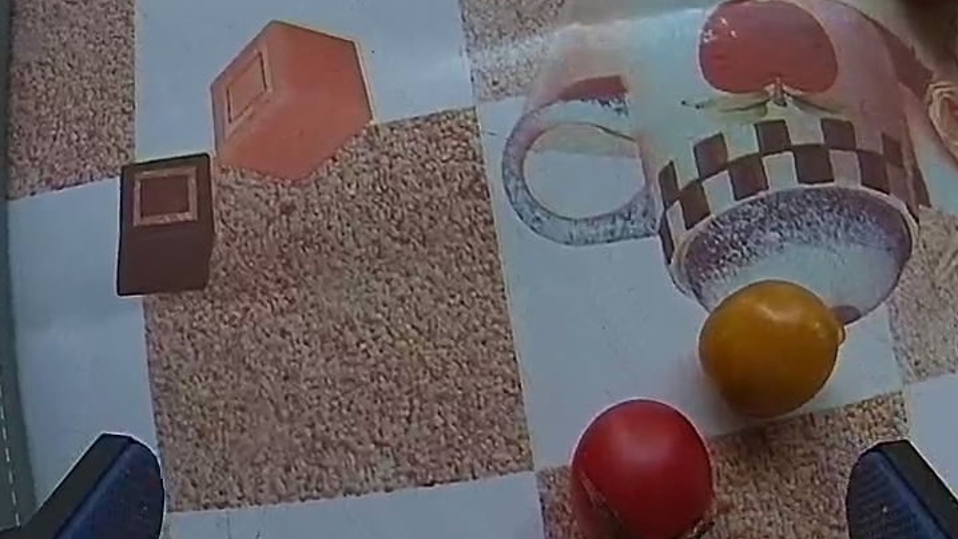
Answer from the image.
Camera-to-red tomato at [643, 476] range, in cm? Just the number. -> 11.2
Estimate the camera's range to the yellow tomato at [767, 349]. (Unit: cm) Just the number. -> 11.7
Grasp planning: width of the yellow tomato at [767, 349], in cm? Just the number. -> 2.1
